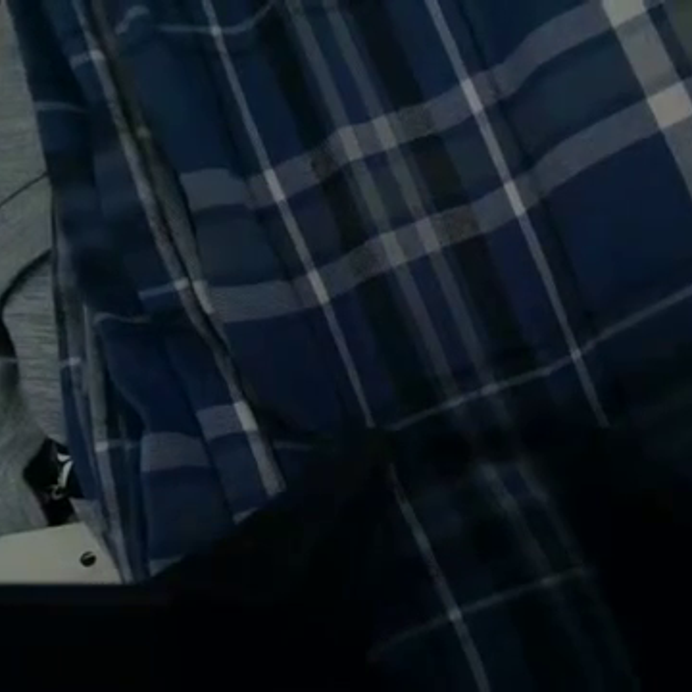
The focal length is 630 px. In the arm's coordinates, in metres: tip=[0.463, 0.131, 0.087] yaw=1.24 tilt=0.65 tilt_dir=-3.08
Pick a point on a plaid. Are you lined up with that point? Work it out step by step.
Plaid: at (489, 223)
Where the gripper would land, going straight down: (491, 455)
Error right in the picture ≈ 0.002 m
Error up in the picture ≈ 0.042 m
Picture right, in the arm's axes = (cos(yaw), sin(yaw)) = (cos(1.24), sin(1.24)) = (0.325, 0.946)
Picture up, in the arm's axes = (-sin(yaw), cos(yaw)) = (-0.946, 0.325)
Move = error right × picture right + error up × picture up = 0.002 × (0.325, 0.946) + 0.042 × (-0.946, 0.325) = (-0.039, 0.016) m
Goal = tip + move = (0.463, 0.131) + (-0.039, 0.016) = (0.424, 0.147) m
Length of the move = √((-0.039)² + 0.016²) = 0.042 m
Lined up (within 0.02 m)? 0.042 ≥ 0.02, so no
